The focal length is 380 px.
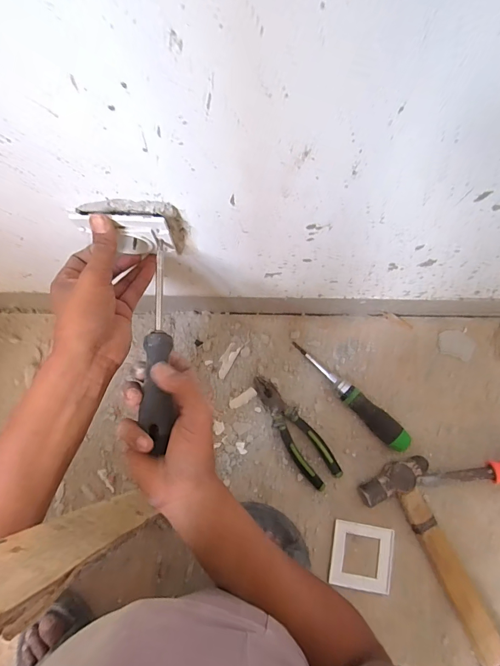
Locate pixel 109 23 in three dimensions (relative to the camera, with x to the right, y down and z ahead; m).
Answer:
(-0.065, -0.143, 0.176)

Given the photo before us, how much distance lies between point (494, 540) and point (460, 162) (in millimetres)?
550

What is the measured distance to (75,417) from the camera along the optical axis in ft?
0.998

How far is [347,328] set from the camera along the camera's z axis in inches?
24.16

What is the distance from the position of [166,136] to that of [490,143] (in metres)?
0.209

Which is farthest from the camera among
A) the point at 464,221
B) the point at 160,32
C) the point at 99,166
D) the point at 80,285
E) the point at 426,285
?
the point at 426,285

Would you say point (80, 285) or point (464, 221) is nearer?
point (80, 285)

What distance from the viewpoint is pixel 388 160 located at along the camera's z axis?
0.865 ft

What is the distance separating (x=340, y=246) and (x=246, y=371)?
0.281 m

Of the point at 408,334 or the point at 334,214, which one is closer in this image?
the point at 334,214

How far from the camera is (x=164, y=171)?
0.920ft

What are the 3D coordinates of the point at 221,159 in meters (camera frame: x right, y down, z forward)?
(-0.020, -0.121, 0.265)

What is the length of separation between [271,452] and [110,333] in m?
0.354

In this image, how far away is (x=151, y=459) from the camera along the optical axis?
315 mm

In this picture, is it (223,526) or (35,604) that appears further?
(223,526)

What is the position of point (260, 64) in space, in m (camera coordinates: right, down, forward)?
(0.005, -0.137, 0.196)

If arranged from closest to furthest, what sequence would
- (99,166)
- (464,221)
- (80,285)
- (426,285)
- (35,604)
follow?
(35,604), (99,166), (80,285), (464,221), (426,285)

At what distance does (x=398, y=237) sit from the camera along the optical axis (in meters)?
0.368

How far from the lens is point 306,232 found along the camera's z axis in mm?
360

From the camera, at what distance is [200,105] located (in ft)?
0.725

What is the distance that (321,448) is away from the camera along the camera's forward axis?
0.565 m

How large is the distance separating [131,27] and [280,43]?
7.1 centimetres

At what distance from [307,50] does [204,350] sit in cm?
45.8
